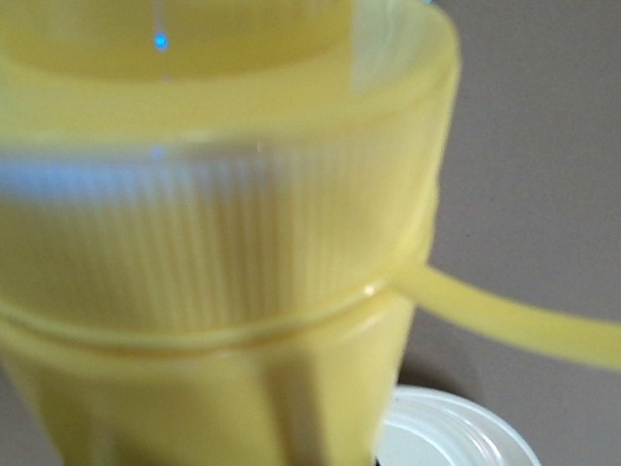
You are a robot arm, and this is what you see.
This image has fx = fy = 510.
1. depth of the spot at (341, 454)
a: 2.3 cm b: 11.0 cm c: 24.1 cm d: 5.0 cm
b
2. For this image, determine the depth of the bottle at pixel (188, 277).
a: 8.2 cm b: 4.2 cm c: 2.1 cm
a
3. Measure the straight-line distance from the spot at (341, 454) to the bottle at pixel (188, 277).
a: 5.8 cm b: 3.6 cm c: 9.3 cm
a
